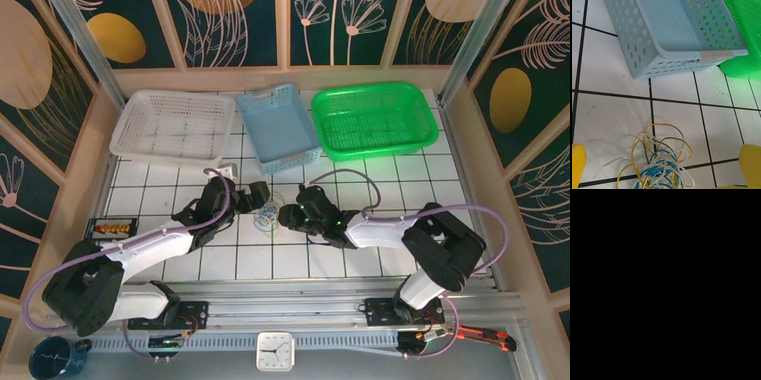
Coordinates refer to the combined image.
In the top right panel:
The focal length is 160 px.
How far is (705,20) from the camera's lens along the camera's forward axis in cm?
33.3

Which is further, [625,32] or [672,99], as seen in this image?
[672,99]

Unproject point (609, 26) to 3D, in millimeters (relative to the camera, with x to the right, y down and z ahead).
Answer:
(-89, -106, 238)

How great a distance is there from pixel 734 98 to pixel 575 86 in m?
0.310

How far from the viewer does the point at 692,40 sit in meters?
0.341

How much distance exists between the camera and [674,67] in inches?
9.13

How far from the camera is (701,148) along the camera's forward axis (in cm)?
24.9

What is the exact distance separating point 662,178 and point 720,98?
0.659 feet

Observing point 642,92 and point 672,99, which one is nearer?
point 642,92

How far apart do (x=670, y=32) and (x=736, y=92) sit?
202mm

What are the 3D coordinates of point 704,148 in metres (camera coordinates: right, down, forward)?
(0.061, 0.087, 0.253)

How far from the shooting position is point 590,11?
229mm

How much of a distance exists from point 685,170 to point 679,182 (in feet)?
0.078

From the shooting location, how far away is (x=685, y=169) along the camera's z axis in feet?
0.704

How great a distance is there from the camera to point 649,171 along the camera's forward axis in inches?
7.16

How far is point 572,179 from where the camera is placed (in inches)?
3.15

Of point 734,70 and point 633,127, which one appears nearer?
point 633,127

